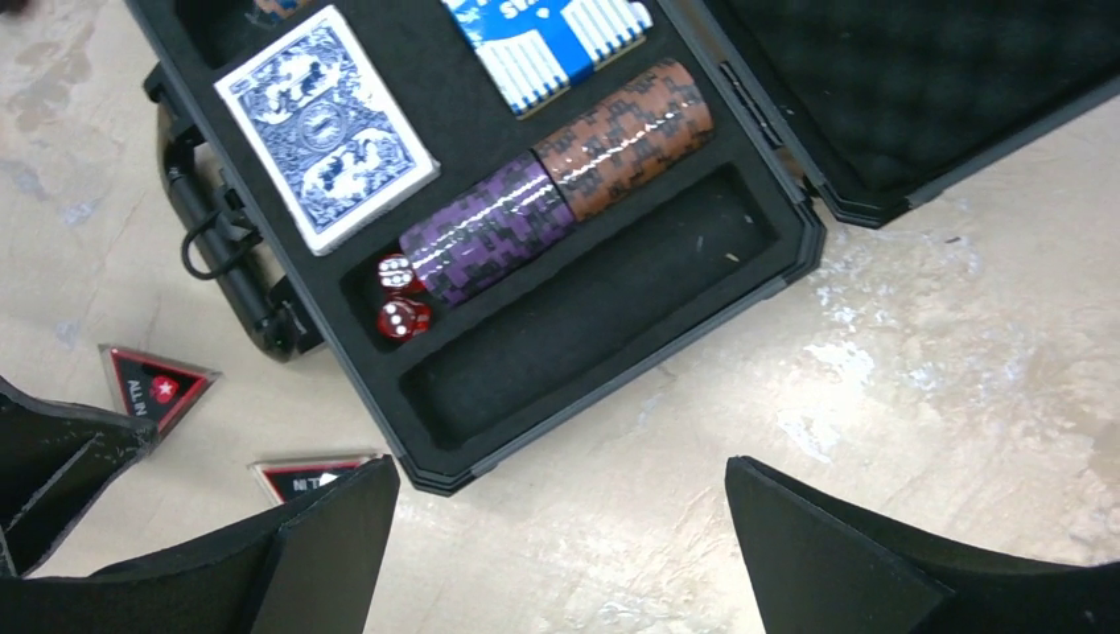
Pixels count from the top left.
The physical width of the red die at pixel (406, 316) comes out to 2.3cm.
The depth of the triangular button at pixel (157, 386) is 31.6cm.
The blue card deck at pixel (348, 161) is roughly 6.5cm across.
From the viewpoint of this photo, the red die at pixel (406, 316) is 25.8cm away.
